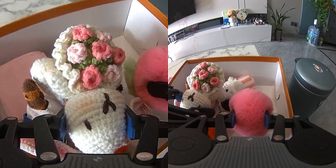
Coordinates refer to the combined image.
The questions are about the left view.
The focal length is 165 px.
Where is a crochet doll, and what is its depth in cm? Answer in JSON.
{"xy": [94, 120], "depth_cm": 10.1}
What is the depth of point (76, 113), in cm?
10.4
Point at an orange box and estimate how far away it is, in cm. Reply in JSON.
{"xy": [44, 14], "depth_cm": 19.7}
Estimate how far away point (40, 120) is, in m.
0.09
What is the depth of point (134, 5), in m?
0.27
